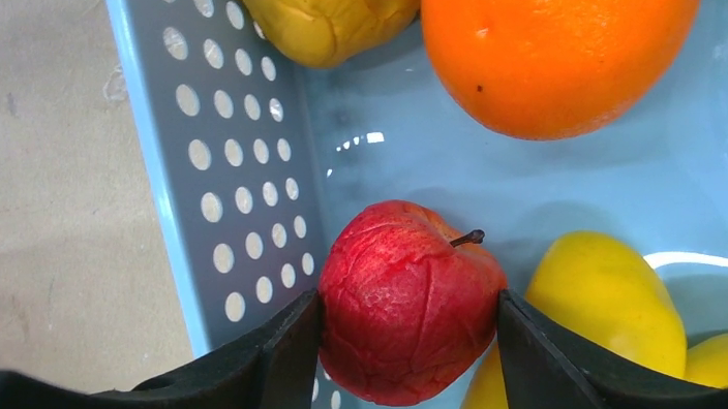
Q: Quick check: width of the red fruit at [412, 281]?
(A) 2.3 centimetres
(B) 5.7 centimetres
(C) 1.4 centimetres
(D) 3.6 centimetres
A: B
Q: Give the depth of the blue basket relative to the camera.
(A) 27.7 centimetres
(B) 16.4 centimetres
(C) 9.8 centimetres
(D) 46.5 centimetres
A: B
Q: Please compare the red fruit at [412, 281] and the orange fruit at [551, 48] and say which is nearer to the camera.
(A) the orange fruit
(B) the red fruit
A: A
